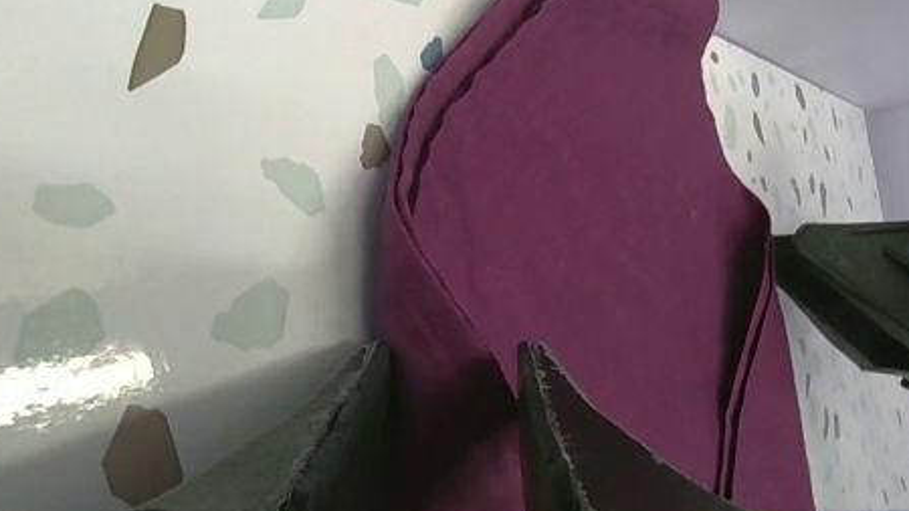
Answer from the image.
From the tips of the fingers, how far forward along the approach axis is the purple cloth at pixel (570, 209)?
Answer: 7.2 cm
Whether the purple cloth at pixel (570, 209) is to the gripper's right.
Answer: Yes
